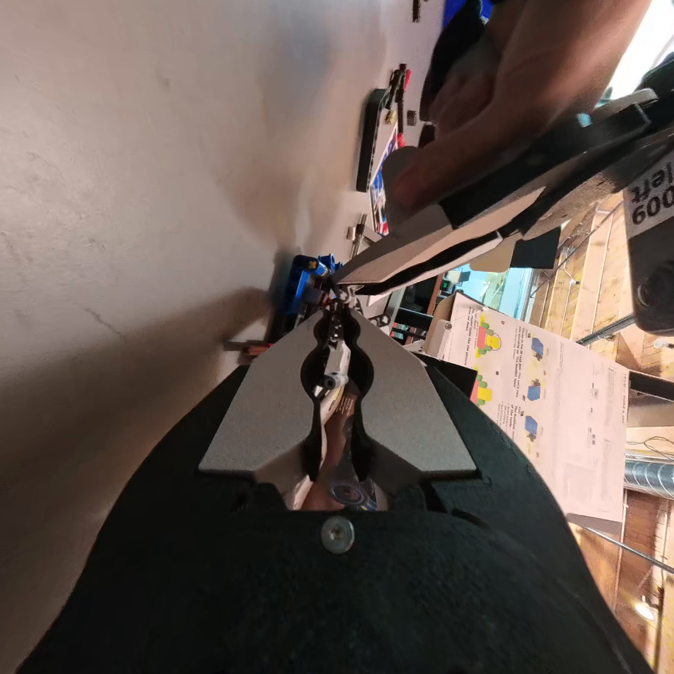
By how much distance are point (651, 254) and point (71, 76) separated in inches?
8.78

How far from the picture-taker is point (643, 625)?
2698 mm

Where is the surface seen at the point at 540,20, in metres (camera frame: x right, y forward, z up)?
(0.078, 0.108, 0.121)

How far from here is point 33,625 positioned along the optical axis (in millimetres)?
82

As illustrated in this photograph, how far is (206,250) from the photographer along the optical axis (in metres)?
0.102

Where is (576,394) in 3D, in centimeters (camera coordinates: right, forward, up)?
(41.8, 49.4, -10.0)

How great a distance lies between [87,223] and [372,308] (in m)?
0.349

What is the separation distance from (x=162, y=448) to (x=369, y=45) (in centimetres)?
23.5

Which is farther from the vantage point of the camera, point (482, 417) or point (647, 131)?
point (647, 131)

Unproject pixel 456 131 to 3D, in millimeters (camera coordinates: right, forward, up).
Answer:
(54, 128, 93)

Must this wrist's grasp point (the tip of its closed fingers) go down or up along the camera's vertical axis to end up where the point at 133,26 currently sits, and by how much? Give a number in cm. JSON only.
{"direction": "up", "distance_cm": 5.6}

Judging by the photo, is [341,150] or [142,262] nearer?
[142,262]

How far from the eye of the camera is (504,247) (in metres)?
1.870

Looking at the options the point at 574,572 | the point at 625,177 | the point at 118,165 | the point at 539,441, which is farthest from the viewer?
the point at 539,441

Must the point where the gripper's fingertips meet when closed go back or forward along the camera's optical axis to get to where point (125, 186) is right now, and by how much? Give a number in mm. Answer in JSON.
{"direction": "back", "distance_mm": 80}

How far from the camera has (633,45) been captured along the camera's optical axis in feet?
11.778

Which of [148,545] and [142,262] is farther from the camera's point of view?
[142,262]

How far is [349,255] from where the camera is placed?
0.245 meters

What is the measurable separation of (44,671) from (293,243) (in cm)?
15.2

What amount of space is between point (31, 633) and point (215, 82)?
173mm

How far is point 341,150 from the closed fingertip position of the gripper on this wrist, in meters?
0.104

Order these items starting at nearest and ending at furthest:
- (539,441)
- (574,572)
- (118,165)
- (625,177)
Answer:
(574,572) < (118,165) < (625,177) < (539,441)

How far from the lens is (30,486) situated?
0.072 m

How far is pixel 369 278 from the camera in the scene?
5.93 inches

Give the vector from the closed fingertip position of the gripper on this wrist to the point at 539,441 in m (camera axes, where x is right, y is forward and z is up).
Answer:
(0.323, 0.298, -0.180)

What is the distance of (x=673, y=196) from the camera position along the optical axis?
12.7 centimetres
